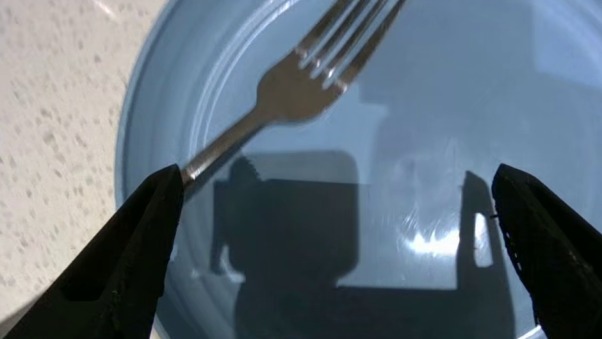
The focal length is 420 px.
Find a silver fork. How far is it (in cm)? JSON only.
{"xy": [295, 97], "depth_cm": 15.4}
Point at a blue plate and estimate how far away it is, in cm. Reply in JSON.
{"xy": [344, 307], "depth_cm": 14.7}
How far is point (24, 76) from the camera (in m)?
0.186
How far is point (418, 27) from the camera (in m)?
0.145
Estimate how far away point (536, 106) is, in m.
0.136
